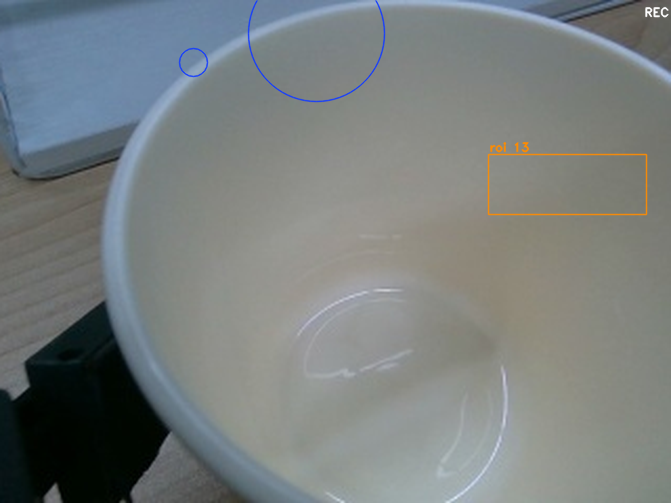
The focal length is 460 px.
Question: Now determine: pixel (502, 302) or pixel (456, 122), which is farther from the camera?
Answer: Pixel (502, 302).

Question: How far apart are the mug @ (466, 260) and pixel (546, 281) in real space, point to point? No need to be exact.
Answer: About 2 cm.

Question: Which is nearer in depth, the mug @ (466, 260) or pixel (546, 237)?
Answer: Pixel (546, 237).

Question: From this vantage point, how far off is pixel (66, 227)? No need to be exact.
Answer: About 16 cm.

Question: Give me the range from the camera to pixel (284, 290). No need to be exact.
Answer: About 12 cm.

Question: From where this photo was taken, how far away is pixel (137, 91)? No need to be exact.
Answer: About 18 cm.

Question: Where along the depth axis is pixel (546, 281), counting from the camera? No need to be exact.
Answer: About 11 cm.

